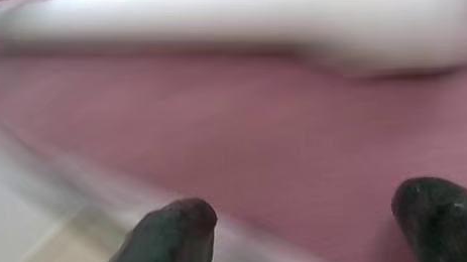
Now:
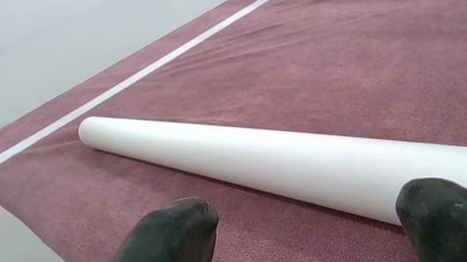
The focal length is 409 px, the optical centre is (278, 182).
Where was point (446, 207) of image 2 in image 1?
on the gripper
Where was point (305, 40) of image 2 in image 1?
out of view
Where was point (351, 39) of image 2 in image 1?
out of view
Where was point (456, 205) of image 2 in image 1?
on the gripper
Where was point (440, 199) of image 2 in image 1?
on the gripper
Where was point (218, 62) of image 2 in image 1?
out of view
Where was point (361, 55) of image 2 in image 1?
out of view
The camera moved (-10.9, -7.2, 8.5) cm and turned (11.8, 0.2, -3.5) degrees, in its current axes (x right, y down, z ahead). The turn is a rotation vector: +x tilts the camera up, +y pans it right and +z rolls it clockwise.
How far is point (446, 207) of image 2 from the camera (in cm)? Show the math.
Same point in image 1: it moves with the camera, so can't triangulate
Depth ≈ 8.1 cm
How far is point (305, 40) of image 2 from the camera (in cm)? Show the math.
Same point in image 1: out of view, so can't triangulate
Depth ≈ 44.5 cm
